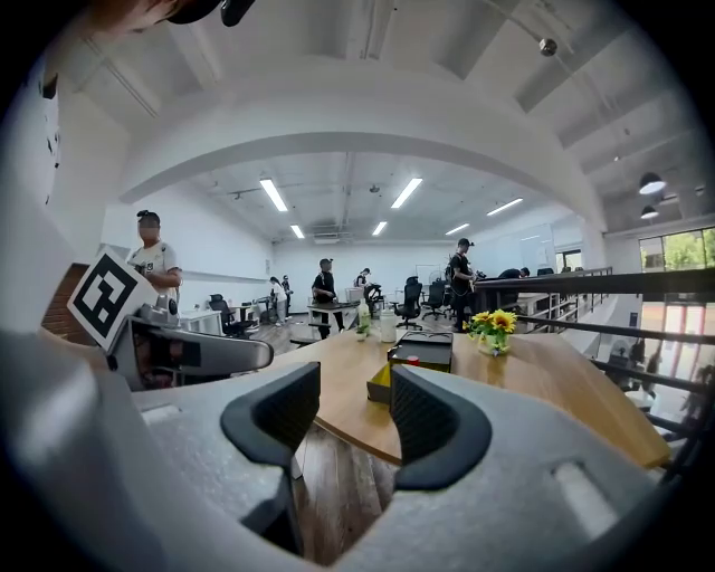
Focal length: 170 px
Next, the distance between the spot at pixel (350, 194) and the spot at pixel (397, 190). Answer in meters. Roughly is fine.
1.21m
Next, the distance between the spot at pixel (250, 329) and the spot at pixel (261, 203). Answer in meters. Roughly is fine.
3.23m
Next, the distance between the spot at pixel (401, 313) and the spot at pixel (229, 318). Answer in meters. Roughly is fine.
3.32m
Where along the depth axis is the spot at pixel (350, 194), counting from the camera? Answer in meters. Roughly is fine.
3.99m
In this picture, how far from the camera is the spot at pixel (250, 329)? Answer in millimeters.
3962mm
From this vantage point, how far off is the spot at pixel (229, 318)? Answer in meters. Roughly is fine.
2.72m
